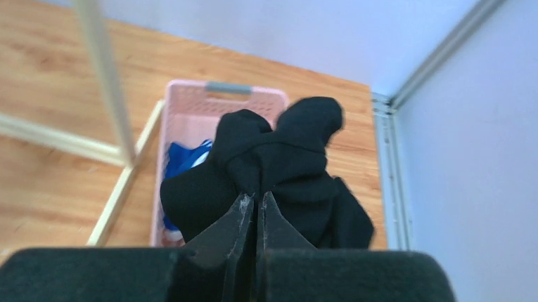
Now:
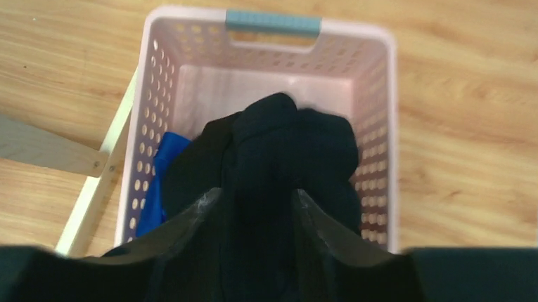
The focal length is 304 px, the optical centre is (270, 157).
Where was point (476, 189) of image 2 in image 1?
[345, 173]
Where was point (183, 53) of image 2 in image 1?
[179, 106]
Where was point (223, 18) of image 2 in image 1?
[204, 85]
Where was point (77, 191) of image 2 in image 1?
[114, 180]
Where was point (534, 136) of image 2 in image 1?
[369, 147]
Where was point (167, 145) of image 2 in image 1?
[175, 148]
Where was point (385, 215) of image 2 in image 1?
hidden
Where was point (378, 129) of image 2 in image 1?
hidden
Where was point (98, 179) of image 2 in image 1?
[130, 170]
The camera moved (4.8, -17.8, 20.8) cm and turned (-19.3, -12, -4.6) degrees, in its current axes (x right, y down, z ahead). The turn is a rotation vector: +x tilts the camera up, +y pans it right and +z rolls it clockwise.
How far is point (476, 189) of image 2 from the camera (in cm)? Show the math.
Match in image 1: (345, 173)
Lens distortion: small
With the camera's turn undone = (345, 173) rotated by (19.3, 12, 4.6) degrees = (425, 75)
Shift in y = 75 - 189 = -114 px
Pixels from centre = 75 - 157 = -82 px
Depth = (focal length × move down - pixels from centre × move ahead) / shift = (304 × (-17.8) - (-82) × 20.8) / (-114) = (-5411.2 - (-1705.6)) / (-114) = -3705.6 / (-114) = 32.5 cm
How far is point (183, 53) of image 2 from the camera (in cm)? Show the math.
Match in image 1: (179, 106)
Lens distortion: small
With the camera's turn undone = (179, 106) rotated by (19.3, 12, 4.6) degrees = (248, -11)
Shift in x = 248 - 183 = 65 px
Pixels from centre = 248 - 270 = -22 px
Depth = (focal length × move right - pixels from centre × move ahead) / shift = (304 × 4.8 - (-22) × 20.8) / 65 = (1459.2 - (-457.6)) / 65 = 1916.8 / 65 = 29.5 cm
